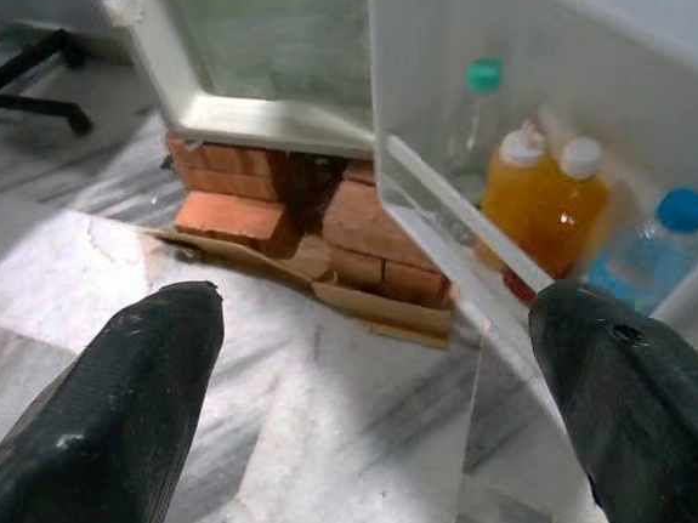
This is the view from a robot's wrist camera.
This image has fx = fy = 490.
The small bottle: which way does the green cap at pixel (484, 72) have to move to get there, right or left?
right
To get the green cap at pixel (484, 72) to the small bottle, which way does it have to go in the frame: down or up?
down
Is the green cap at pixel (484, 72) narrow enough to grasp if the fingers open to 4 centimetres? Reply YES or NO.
YES
